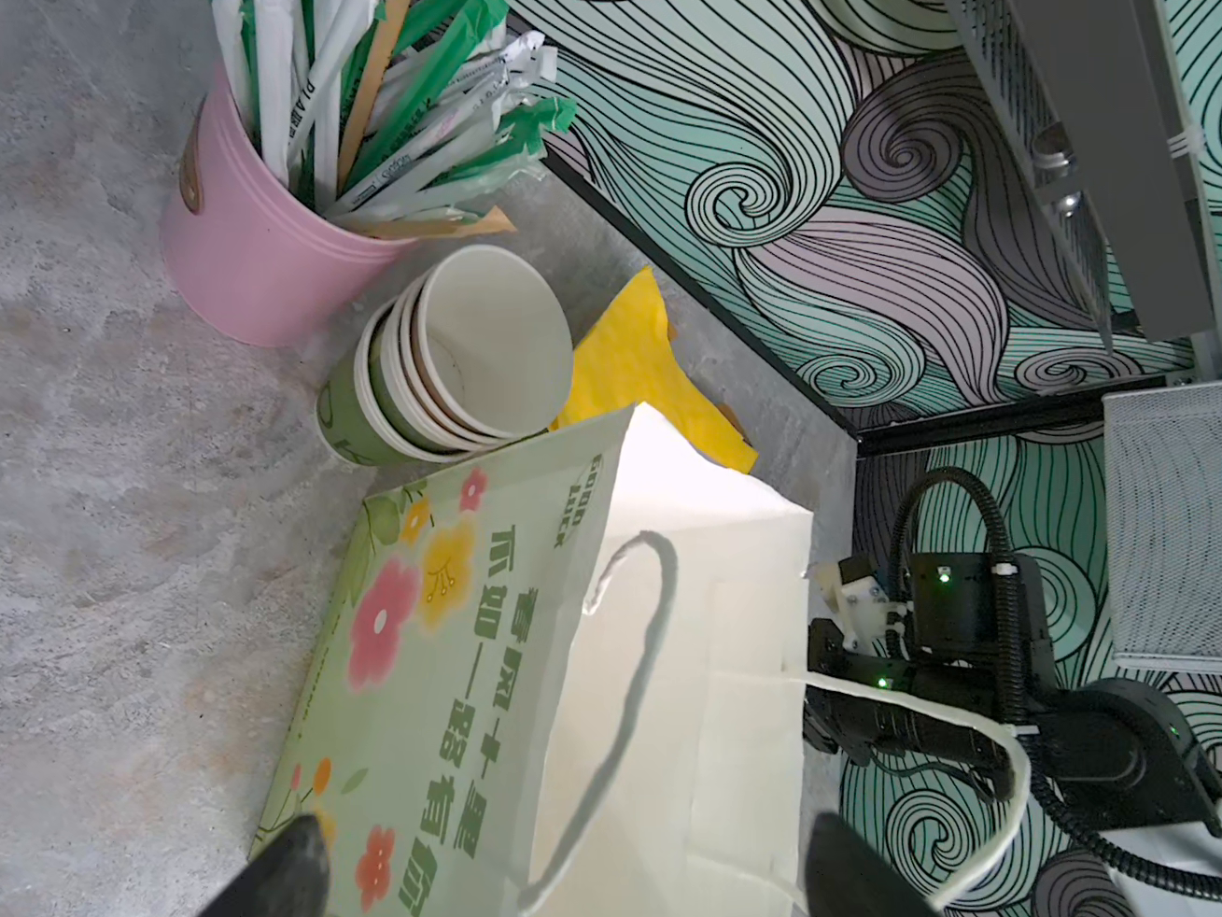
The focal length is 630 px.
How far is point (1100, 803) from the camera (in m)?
0.33
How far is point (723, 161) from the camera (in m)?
0.59
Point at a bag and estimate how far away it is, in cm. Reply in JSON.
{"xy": [459, 714], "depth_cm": 23.6}
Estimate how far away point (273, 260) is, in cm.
30.0
